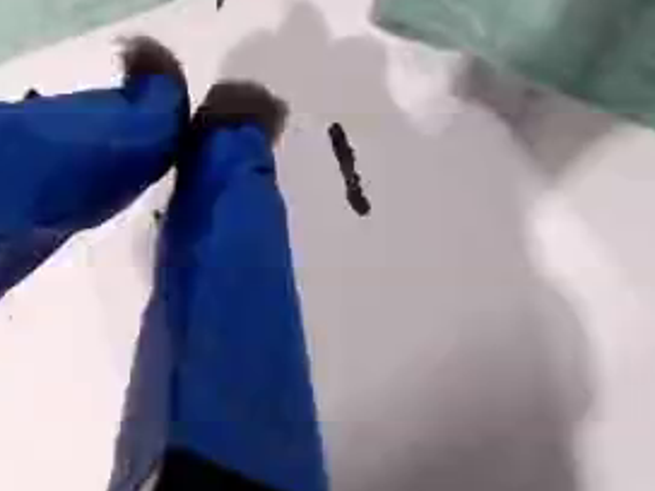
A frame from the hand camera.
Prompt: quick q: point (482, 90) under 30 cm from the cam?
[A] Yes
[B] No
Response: A

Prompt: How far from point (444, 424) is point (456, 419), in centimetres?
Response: 0.2 cm

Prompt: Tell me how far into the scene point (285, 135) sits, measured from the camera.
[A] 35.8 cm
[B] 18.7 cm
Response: B

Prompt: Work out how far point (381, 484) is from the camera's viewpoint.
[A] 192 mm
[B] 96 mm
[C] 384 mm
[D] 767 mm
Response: A

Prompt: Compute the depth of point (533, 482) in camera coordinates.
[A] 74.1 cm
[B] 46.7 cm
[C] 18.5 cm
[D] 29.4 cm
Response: C

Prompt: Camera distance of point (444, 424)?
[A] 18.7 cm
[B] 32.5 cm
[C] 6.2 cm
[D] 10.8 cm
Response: A

